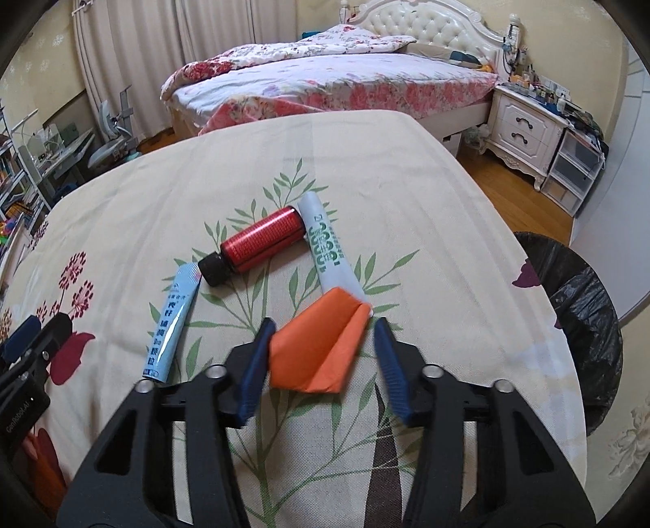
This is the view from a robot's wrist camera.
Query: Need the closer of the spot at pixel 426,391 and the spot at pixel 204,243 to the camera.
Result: the spot at pixel 426,391
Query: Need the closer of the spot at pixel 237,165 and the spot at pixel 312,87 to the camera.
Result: the spot at pixel 237,165
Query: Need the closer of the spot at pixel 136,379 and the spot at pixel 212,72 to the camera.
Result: the spot at pixel 136,379
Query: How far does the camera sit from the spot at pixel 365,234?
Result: 6.7 inches
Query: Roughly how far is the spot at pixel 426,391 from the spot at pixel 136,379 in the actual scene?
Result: 6.3 inches
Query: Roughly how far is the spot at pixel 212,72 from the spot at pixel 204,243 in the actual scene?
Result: 48.5 inches
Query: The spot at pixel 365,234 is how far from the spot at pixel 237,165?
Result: 6.6 inches
